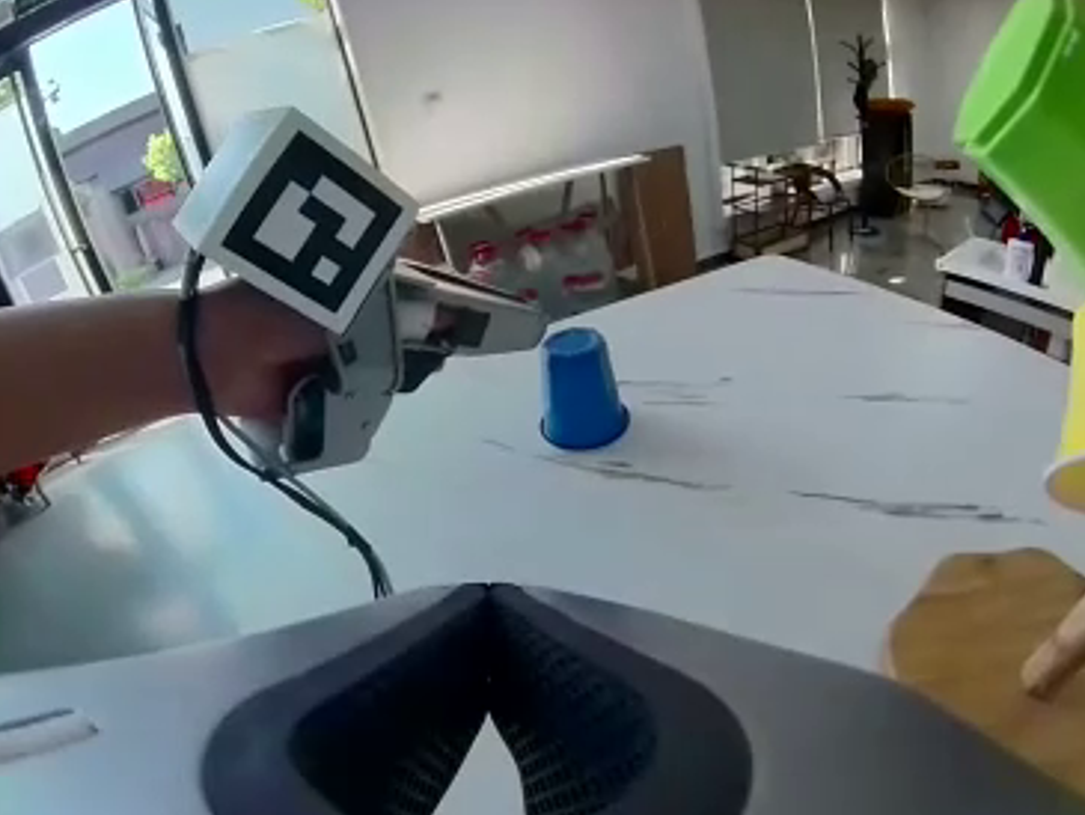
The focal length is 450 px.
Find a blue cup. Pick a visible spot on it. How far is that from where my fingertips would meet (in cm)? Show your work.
Where the fingertips would meet: at (463, 573), depth ≈ 10.7 cm
Blue cup: at (581, 388), depth ≈ 32.6 cm
Ahead = object depth - fingertip depth = 32.6 - 10.7 = 21.9 cm
Right of the fingertips ≈ 7.3 cm
Down from the fingertips ≈ -3.4 cm
Total distance = √(ahead² + right² + down²) = √(21.9² + 7.3² + (-3.4)²) = 23.3 cm
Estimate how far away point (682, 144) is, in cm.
294.3
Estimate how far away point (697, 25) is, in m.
2.612
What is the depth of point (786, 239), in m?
3.268
